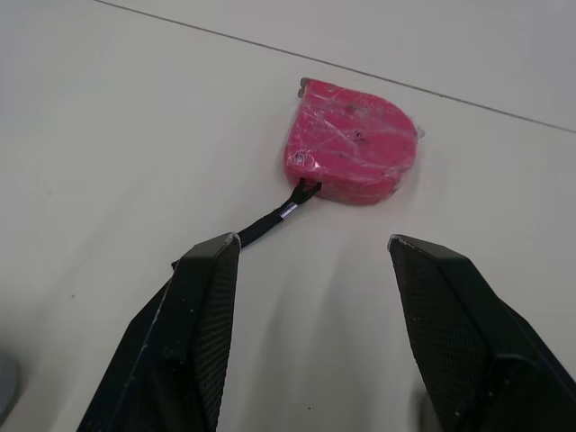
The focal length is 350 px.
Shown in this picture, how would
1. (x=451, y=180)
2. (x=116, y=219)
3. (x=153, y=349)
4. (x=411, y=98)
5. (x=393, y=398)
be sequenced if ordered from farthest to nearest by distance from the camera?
(x=411, y=98) → (x=451, y=180) → (x=116, y=219) → (x=393, y=398) → (x=153, y=349)

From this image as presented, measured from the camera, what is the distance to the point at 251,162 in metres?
0.174

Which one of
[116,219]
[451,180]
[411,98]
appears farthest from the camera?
[411,98]

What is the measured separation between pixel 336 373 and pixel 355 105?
125 millimetres

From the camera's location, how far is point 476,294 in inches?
2.64

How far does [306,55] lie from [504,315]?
20.3 centimetres

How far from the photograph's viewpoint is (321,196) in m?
0.165

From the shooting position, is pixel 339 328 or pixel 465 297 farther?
pixel 339 328

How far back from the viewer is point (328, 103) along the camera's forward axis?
17.7 cm

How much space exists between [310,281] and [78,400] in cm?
8.8

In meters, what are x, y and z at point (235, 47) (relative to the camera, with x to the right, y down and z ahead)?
(-0.033, -0.109, 0.221)

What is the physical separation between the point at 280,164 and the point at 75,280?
102 mm

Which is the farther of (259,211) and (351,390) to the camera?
(259,211)

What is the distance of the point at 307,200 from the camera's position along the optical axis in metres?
0.159

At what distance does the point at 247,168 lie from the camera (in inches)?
6.77

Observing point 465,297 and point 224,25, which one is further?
point 224,25

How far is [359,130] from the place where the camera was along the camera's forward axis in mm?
170

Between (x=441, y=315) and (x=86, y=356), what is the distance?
114mm

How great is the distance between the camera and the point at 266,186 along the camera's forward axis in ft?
0.550

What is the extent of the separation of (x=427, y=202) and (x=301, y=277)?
0.246ft

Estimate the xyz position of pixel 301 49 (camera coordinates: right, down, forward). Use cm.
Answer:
(0.9, -11.0, 22.6)

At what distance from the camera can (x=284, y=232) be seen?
15.5 cm

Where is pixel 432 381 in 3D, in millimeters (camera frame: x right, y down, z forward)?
(31, 35, 76)
